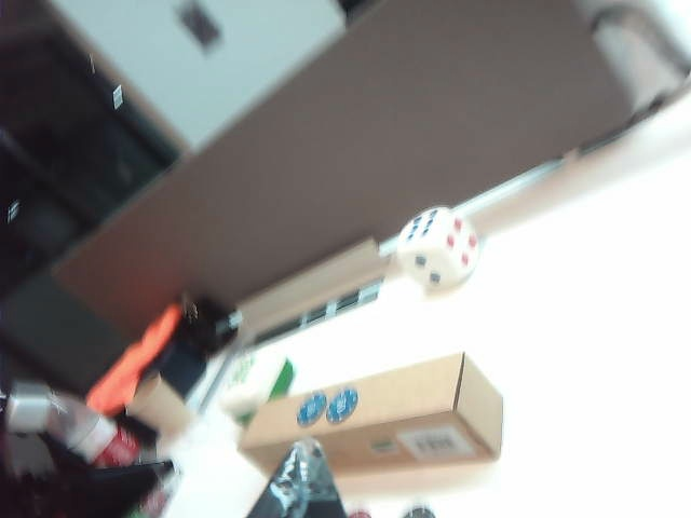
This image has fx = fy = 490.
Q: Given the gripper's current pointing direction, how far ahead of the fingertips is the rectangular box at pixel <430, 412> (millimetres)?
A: ~217 millimetres
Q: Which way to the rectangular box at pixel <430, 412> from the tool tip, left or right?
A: right
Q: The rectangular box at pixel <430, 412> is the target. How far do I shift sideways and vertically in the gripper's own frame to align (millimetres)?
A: 69 millimetres right, 238 millimetres down
